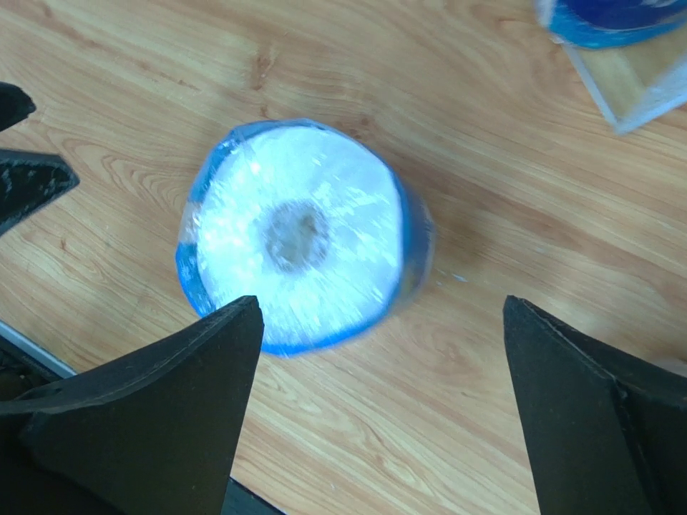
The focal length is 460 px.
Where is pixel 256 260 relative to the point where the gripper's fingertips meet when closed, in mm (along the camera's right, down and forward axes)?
(-52, -15, 69)

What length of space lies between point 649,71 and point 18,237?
1.622ft

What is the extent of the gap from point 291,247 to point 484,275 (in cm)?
14.3

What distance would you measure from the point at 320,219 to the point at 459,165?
0.443 feet

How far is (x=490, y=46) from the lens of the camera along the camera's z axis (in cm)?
29.3

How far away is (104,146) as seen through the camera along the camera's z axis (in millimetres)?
389

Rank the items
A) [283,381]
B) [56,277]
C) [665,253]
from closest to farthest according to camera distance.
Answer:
1. [665,253]
2. [283,381]
3. [56,277]

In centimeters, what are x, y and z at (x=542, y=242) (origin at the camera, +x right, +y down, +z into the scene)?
(12.7, -1.0, 28.3)

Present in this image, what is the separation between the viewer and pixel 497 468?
0.959 ft

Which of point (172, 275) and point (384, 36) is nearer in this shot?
point (384, 36)

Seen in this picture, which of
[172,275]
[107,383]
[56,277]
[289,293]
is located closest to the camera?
[107,383]

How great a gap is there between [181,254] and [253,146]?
6.4 centimetres

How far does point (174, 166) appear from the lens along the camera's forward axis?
1.209 feet

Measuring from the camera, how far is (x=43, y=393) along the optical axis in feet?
0.264

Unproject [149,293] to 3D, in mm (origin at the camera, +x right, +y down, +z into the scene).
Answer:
(-152, 28, 376)

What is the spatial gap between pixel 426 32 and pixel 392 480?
12.06 inches

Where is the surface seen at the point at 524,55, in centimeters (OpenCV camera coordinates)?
(11.6, -13.0, 28.7)

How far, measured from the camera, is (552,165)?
0.923 ft

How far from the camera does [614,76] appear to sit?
26.1 cm

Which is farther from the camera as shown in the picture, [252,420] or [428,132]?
[252,420]

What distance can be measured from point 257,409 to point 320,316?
173 millimetres

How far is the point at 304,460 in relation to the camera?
335 mm

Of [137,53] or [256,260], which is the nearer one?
[256,260]

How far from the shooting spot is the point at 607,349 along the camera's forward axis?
0.094 meters

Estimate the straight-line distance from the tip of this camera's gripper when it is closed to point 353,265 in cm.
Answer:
5.3

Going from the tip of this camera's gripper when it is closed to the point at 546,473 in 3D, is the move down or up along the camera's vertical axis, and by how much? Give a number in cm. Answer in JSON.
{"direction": "down", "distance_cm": 3.5}

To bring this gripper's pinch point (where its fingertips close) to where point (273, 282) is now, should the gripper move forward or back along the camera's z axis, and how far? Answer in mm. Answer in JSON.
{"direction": "forward", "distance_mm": 66}
